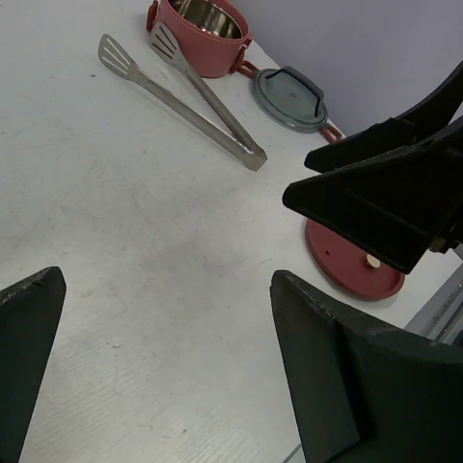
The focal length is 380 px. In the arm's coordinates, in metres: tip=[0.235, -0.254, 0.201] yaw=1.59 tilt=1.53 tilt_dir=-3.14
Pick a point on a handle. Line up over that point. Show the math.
Handle: pixel (251, 159)
Going straight down, the gripper lands at: (78, 394)
Gap right in the picture: about 0.173 m
Gap up in the picture: about 0.307 m
Picture right, in the arm's axes = (cos(yaw), sin(yaw)) = (cos(1.59), sin(1.59)) = (-0.019, 1.000)
Picture up, in the arm's axes = (-sin(yaw), cos(yaw)) = (-1.000, -0.019)
Move = gap right * picture right + gap up * picture up = 0.173 * (-0.019, 1.000) + 0.307 * (-1.000, -0.019) = (-0.310, 0.167) m
Goal = tip + move = (0.235, -0.254) + (-0.310, 0.167) = (-0.075, -0.087) m
Length of the move = sqrt((-0.310)^2 + 0.167^2) = 0.352 m
Already lined up (within 0.02 m)? 0.352 >= 0.02, so no
